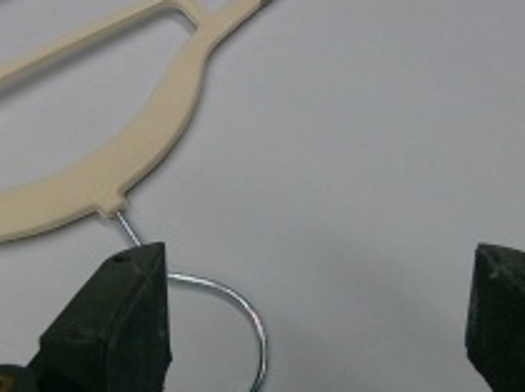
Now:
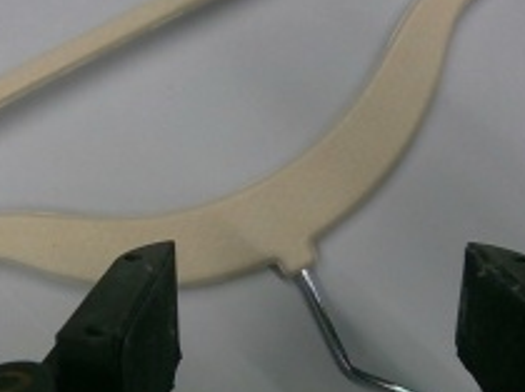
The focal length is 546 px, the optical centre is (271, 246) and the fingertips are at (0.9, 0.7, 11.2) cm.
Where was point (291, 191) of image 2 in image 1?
[103, 163]
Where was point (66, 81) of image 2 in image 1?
out of view
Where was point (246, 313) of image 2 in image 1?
[76, 253]
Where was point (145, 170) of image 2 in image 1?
out of view
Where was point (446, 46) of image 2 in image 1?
[202, 72]
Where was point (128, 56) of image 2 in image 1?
out of view
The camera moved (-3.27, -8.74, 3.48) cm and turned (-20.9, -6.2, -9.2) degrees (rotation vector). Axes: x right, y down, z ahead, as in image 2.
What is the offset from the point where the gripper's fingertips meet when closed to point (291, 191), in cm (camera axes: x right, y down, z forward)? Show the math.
Match in image 1: (103, 163)
Lens distortion: small
With the camera's turn undone = (103, 163) rotated by (20.9, 6.2, 9.2) degrees = (181, -83)
Disparity in y = -83 - 191 = -274 px
Pixels from centre = -83 - 246 = -329 px
Depth = (focal length * move down - pixels from centre * move ahead) / disparity = (546 * (-8.74) - (-329) * 3.48) / (-274) = (-4772.04 - (-1144.92)) / (-274) = -3627.12 / (-274) = 13.2 cm
Right of the camera = (x - centre x) * depth / focal length = (291 - 271) * 13.2 / 546 = 0.5 cm
Down from the camera = (y - centre y) * depth / focal length = (191 - 246) * 13.2 / 546 = -1.3 cm
From the fingertips = (right, down, depth) - fingertips = (0.5, -1.3, 13.2) - (0.9, 0.7, 11.2) = (-0.4, -2.0, 2.0) cm
Between the fingers? no
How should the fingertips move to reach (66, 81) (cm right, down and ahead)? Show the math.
Match in image 1: out of view, so can't triangulate
Depth: about 13.8 cm
Right of the camera = (x - centre x) * depth / focal length = (66 - 271) * 13.8 / 546 = -5.2 cm
Down from the camera = (y - centre y) * depth / focal length = (81 - 246) * 13.8 / 546 = -4.2 cm
From the fingertips = (right, down, depth) - fingertips = (-5.2, -4.2, 13.8) - (0.9, 0.7, 11.2) = (-6.1, -4.9, 2.6) cm
Between the fingers? no
